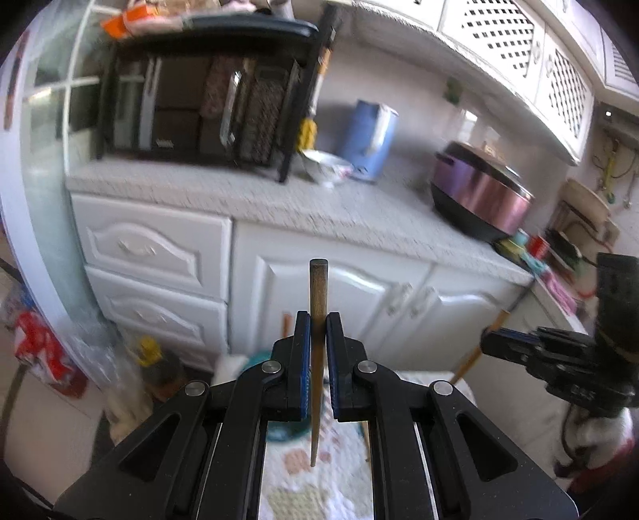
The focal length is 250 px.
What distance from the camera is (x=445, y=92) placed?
2.153ft

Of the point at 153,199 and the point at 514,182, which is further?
the point at 514,182

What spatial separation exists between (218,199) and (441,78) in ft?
2.86

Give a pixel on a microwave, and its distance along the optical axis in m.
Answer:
(191, 107), 0.390 m

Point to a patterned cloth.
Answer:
(315, 476)

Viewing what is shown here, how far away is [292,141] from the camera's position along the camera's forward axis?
44.8cm

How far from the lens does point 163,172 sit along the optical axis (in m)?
0.42

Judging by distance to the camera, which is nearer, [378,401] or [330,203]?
[378,401]

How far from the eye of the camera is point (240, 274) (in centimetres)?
52.8

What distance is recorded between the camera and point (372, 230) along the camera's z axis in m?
0.45

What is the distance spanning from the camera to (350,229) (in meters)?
0.45

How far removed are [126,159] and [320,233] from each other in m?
0.54

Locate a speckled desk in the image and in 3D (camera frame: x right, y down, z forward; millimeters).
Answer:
[279, 199], at (-67, -112, 436)

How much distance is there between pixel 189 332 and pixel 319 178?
527 millimetres

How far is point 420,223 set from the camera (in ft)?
1.81

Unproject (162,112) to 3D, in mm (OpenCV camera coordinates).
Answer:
(-337, -327, 388)

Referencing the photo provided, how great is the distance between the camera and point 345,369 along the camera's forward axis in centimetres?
8.0

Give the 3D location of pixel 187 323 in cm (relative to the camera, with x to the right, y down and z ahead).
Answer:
(-33.7, 16.1, 57.1)

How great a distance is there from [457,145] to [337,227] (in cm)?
48.9

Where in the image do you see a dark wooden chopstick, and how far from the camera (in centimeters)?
(318, 303), 11.2 centimeters

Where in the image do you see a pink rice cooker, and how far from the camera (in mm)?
[481, 192], 527 mm

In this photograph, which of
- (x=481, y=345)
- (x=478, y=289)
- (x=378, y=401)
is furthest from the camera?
(x=478, y=289)
